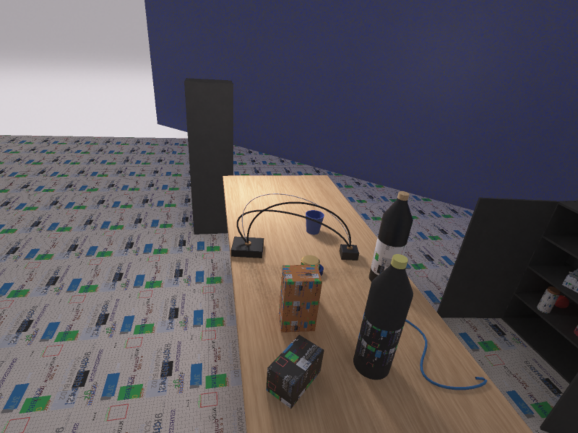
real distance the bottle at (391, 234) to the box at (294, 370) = 0.5m
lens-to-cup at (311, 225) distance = 1.3m
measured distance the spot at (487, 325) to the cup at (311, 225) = 1.5m
